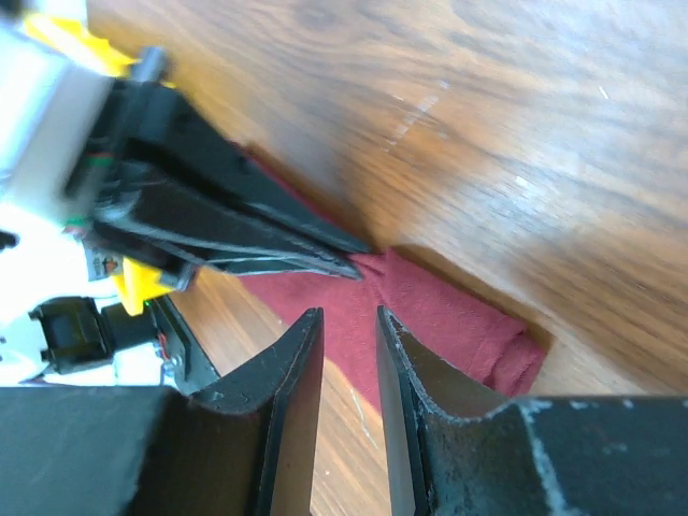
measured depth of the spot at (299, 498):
9.3 centimetres.
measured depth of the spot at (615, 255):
13.8 centimetres.
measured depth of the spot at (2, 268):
69.6 centimetres.
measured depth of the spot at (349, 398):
27.8 centimetres.
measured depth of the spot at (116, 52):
46.8 centimetres.
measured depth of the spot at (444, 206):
18.6 centimetres.
